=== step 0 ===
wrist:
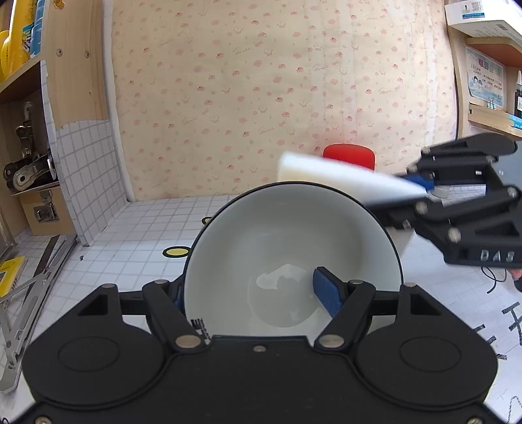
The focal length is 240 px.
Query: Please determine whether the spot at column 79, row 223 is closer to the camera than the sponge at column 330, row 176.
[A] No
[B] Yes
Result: A
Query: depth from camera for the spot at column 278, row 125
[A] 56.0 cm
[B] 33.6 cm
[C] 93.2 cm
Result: B
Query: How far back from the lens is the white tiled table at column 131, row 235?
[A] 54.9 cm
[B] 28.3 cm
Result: B
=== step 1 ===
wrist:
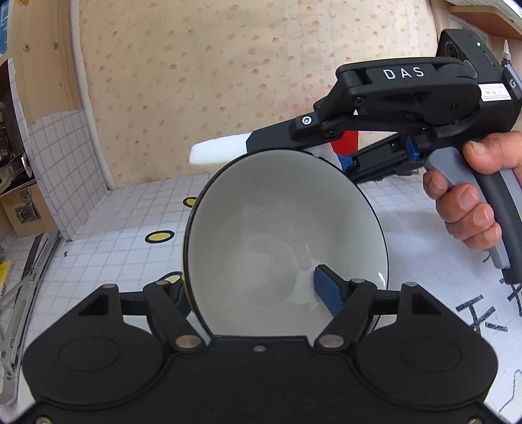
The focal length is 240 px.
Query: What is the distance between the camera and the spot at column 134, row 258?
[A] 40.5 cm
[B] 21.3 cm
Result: B
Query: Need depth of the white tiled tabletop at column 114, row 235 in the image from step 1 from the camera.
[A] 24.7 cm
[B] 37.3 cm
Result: A
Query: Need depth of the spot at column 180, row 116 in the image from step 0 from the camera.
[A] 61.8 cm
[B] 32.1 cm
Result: B
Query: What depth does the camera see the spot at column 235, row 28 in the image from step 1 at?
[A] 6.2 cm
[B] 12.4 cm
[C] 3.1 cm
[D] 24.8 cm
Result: D
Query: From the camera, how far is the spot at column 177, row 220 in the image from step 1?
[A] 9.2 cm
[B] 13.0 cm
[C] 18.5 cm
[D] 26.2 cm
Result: D
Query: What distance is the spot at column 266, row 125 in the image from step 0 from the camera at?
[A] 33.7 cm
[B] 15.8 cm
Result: A
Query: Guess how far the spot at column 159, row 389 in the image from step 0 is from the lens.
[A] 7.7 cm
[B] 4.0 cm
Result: B
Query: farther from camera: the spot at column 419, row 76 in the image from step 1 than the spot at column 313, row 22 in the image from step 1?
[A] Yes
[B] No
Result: B
